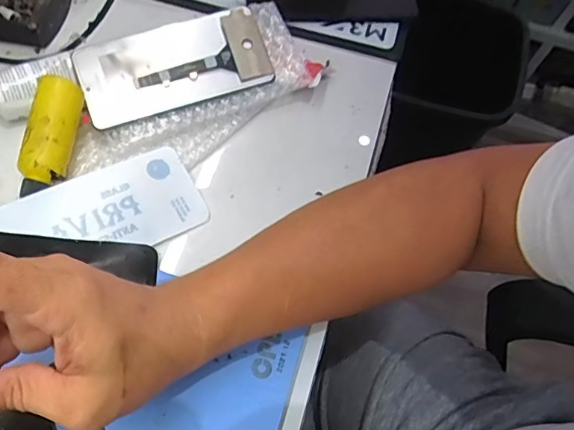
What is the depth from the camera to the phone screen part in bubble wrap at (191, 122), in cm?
41.4
